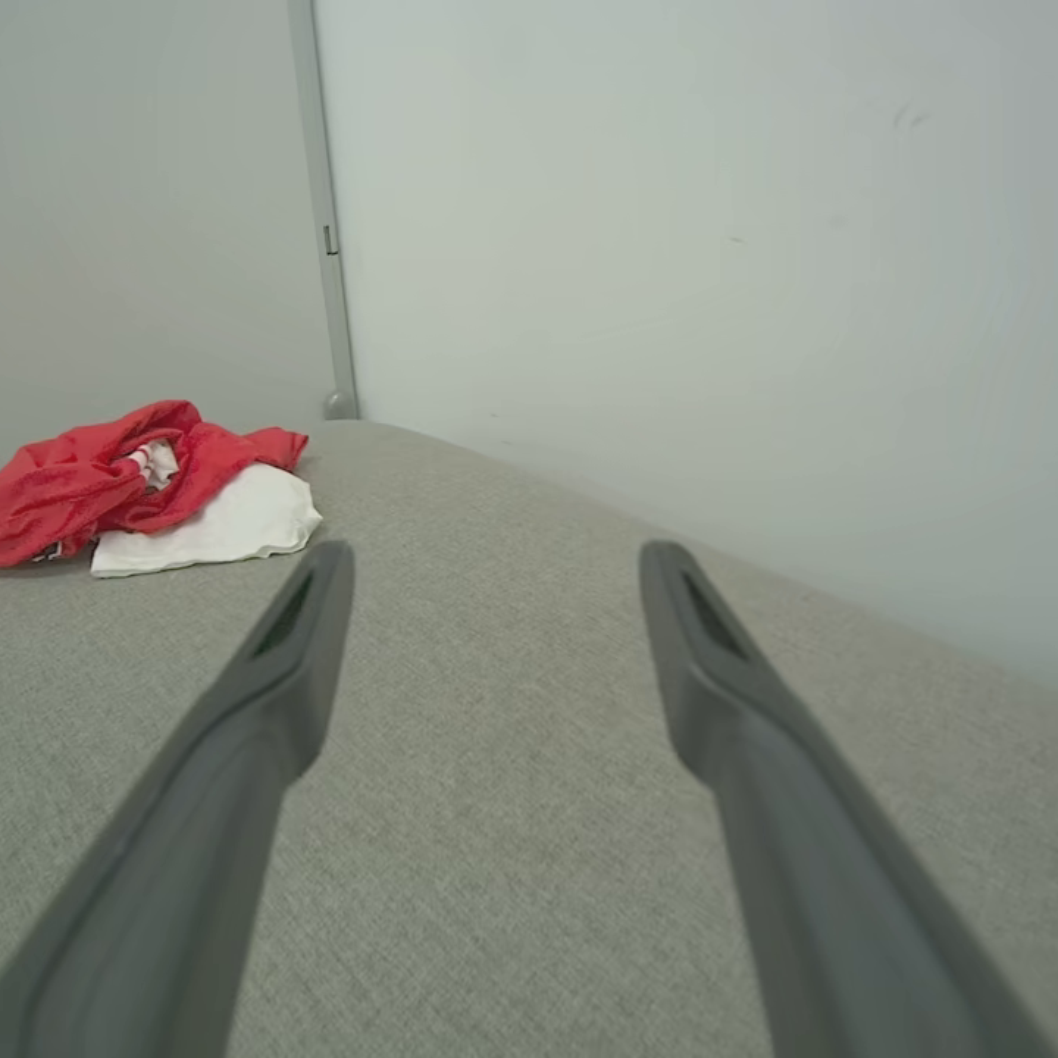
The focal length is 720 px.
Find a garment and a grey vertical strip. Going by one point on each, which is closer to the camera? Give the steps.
Garment: pixel (68, 494), depth: about 41.6 cm
Grey vertical strip: pixel (309, 78), depth: about 84.6 cm
Compare the depths: 41.6 < 84.6
Closer to the camera: garment
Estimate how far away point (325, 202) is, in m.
0.909
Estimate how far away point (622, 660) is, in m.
0.354
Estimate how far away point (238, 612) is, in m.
0.387
